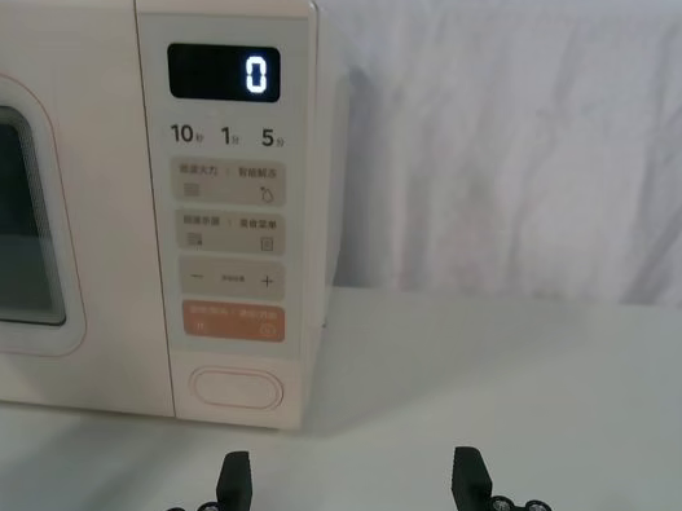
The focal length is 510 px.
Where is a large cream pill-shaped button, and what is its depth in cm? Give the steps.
Location: (234, 388)
Edges: (190, 384), (283, 392)
Apparent span = √((283 - 190)² + (392 - 384)²) = 93 px
Physical span ≈ 5.7 cm
Depth = focal length × physical span / apparent span = 510 × 5.7 / 93 = 31.3 cm
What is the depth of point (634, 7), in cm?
49.6
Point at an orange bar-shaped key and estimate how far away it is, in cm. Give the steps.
Location: (234, 324)
Edges: (184, 317), (285, 324)
Apparent span = √((285 - 184)² + (324 - 317)²) = 101 px
Physical span ≈ 5.7 cm
Depth = focal length × physical span / apparent span = 510 × 5.7 / 101 = 28.8 cm
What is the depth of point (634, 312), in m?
0.529
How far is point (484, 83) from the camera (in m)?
0.534
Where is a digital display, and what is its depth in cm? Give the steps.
Location: (221, 71)
Edges: (169, 70), (280, 75)
Apparent span = √((280 - 169)² + (75 - 70)²) = 111 px
Physical span ≈ 5.2 cm
Depth = focal length × physical span / apparent span = 510 × 5.2 / 111 = 23.9 cm
